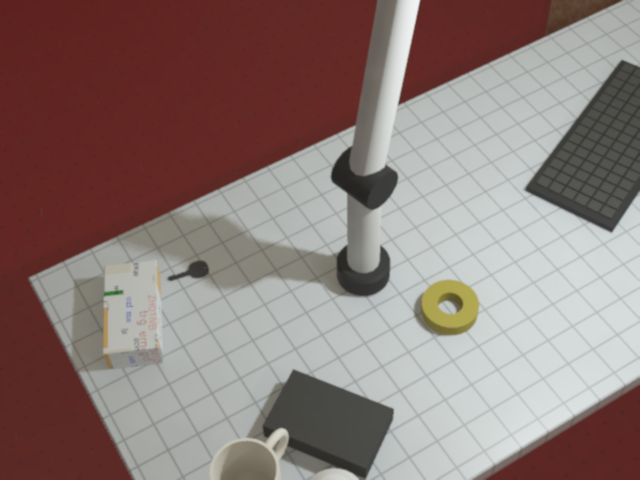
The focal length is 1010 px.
> In this picture, how far from the camera is the mug @ (x=250, y=459)? Use a full sentence.
The distance between the lens and the mug @ (x=250, y=459) is 1.13 m.
> what depth is the box @ (x=132, y=315) at
Use a full sentence.
In this image, the depth of the box @ (x=132, y=315) is roughly 1.25 m.
> For pixel (x=583, y=449) and pixel (x=364, y=473), whose distance to the camera is larger? Use a full sentence.
Of pixel (x=583, y=449) and pixel (x=364, y=473), the more remote from the camera is pixel (x=583, y=449).
> What distance is pixel (x=310, y=390) from the camera at? Use a full sentence.
The depth of pixel (x=310, y=390) is 1.19 m.
> What's the distance to pixel (x=374, y=241) from the camera position? Use a full sentence.
Pixel (x=374, y=241) appears at a camera distance of 1.23 m.
> Please determine how far apart the mug @ (x=250, y=459) and the box @ (x=132, y=315) are. Use a full sentence.
As the crow flies, the mug @ (x=250, y=459) to the box @ (x=132, y=315) is 0.25 m.
